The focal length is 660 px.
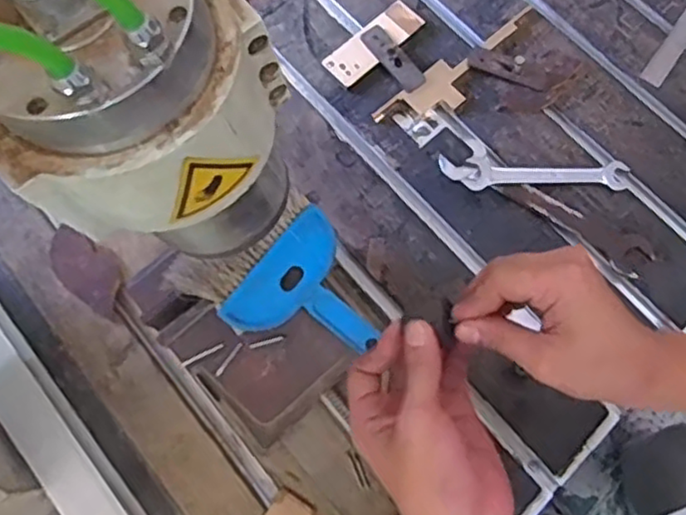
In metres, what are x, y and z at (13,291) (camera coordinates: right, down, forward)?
(-0.333, 0.026, 0.773)

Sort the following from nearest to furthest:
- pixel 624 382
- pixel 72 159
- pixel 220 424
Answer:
pixel 72 159, pixel 624 382, pixel 220 424

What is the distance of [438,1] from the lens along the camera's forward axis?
80.8 cm

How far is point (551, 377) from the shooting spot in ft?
1.256

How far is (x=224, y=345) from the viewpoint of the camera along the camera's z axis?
62.0cm

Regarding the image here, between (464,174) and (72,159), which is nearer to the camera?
(72,159)

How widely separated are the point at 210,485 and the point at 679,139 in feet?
2.058

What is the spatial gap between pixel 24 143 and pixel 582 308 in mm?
287

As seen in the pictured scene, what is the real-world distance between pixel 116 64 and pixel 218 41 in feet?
0.174

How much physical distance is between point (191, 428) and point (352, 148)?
1.087 ft

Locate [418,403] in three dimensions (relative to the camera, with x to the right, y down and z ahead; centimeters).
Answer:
(4.5, 8.0, 39.5)

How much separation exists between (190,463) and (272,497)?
85 millimetres

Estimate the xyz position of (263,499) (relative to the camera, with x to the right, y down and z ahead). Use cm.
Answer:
(-6.7, 22.1, 69.8)

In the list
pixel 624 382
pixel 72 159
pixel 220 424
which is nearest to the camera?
pixel 72 159

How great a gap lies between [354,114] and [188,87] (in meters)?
0.498

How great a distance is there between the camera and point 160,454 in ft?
2.349

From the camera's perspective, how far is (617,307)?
0.377 m

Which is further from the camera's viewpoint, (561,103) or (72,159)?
(561,103)

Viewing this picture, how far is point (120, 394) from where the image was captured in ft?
2.408

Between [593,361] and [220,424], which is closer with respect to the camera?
[593,361]

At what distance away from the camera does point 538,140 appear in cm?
74.9

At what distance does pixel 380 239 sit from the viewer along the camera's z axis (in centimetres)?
74.1

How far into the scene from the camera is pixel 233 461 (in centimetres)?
71.1
